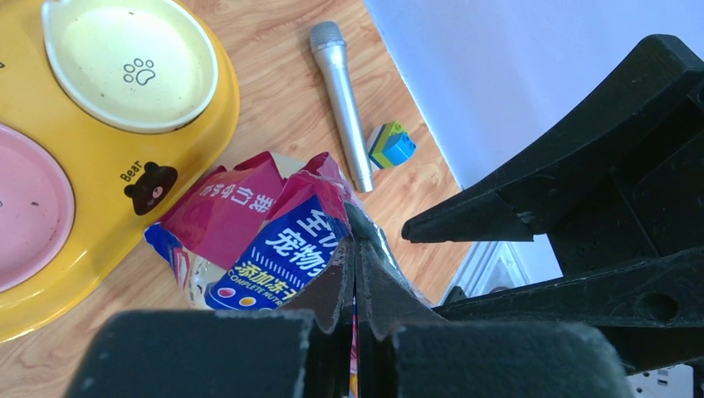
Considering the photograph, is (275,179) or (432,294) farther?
(432,294)

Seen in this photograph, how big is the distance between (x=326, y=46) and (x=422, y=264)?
1.229 feet

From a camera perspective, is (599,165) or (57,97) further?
(57,97)

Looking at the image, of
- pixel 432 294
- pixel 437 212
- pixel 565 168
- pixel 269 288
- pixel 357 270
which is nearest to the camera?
pixel 357 270

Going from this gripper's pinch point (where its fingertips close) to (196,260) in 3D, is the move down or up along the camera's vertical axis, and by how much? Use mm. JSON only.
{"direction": "down", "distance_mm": 23}

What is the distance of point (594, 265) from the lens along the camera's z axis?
0.509 ft

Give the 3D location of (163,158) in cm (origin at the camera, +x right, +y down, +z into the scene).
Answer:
(-17.7, -4.0, 32.4)

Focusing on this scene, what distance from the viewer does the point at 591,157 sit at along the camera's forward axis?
13.4cm

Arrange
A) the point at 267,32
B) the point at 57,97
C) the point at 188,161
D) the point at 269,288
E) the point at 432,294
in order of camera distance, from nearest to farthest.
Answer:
the point at 269,288 → the point at 57,97 → the point at 188,161 → the point at 267,32 → the point at 432,294

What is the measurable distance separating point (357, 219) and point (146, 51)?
31.4cm

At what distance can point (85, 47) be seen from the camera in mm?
303

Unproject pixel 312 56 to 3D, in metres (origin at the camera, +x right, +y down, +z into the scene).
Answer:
(-0.064, -0.202, 0.496)

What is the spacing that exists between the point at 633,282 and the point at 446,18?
57.8 cm

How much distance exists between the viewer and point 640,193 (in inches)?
5.28

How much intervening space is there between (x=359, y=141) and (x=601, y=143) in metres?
0.388

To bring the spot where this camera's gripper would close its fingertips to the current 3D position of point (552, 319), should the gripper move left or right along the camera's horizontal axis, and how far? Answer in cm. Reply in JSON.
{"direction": "right", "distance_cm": 6.5}

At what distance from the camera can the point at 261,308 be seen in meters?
0.250

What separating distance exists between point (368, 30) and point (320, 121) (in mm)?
193

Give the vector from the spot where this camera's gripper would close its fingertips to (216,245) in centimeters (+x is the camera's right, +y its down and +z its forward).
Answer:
(-9.7, 1.2, 9.7)

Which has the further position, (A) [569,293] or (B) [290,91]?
(B) [290,91]

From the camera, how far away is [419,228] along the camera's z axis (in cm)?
16.2

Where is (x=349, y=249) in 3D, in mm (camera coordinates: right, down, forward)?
(-3, 17, 126)

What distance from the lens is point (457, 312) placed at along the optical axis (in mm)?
138

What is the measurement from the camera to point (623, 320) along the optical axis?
10.5 centimetres

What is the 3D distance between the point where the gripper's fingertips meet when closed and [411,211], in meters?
0.464

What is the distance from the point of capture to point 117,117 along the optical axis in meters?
0.296

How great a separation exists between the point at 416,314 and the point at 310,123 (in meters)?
0.438
